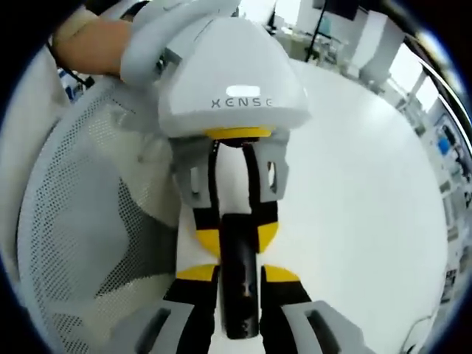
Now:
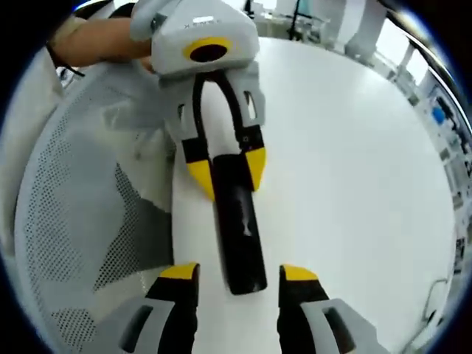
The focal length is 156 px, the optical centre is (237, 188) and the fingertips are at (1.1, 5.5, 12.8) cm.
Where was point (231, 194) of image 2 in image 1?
[238, 258]
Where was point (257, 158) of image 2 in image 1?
[268, 231]
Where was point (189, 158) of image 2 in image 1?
[199, 225]
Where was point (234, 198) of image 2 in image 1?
[239, 261]
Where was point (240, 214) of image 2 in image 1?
[242, 278]
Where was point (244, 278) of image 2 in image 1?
[240, 325]
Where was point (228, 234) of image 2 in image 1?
[231, 292]
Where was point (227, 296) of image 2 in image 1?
[224, 338]
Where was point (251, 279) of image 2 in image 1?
[246, 323]
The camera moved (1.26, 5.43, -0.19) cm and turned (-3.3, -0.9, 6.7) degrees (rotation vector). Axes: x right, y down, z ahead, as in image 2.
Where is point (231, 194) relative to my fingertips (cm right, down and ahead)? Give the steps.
Same point in image 1: (238, 258)
Lens distortion: too large to triangulate
Depth by eye ~ 16.5 cm
Right of the camera = (x - centre x) * depth / focal length = (231 - 237) * 16.5 / 156 = -0.6 cm
Down from the camera = (y - centre y) * depth / focal length = (194 - 188) * 16.5 / 156 = 0.6 cm
From the fingertips = (right, down, depth) - fingertips = (-0.6, 0.6, 16.5) - (1.1, 5.5, 12.8) = (-1.7, -4.9, 3.7) cm
Is that point where the fingertips would close? no
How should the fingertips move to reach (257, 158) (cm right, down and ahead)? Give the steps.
Same point in image 1: (268, 231)
Lens distortion: small
Without the rotation = (268, 231) rotated by (3.3, 0.9, -6.7) degrees = (274, 218)
Parallax in y = 218 - 158 = 60 px
Pixels from centre = 218 - 188 = 30 px
Depth = (focal length * move down - pixels from centre * move ahead) / parallax = (156 * 5.43 - 30 * (-0.19)) / 60 = (847.08 - (-5.7)) / 60 = 852.78 / 60 = 14.2 cm
Right of the camera = (x - centre x) * depth / focal length = (257 - 237) * 14.2 / 156 = 1.8 cm
Down from the camera = (y - centre y) * depth / focal length = (158 - 188) * 14.2 / 156 = -2.7 cm
From the fingertips = (right, down, depth) - fingertips = (1.8, -2.7, 14.2) - (1.1, 5.5, 12.8) = (0.7, -8.2, 1.4) cm
Is that point where the fingertips would close? no
